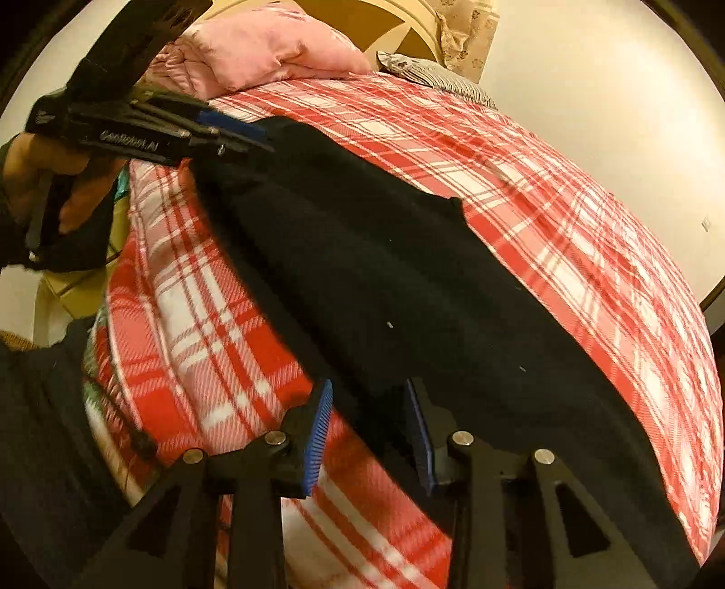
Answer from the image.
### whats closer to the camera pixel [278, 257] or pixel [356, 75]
Pixel [278, 257].

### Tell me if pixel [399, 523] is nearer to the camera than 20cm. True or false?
True.

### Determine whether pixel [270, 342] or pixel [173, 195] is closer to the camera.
Pixel [270, 342].

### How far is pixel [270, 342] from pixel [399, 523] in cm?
~11.9cm.

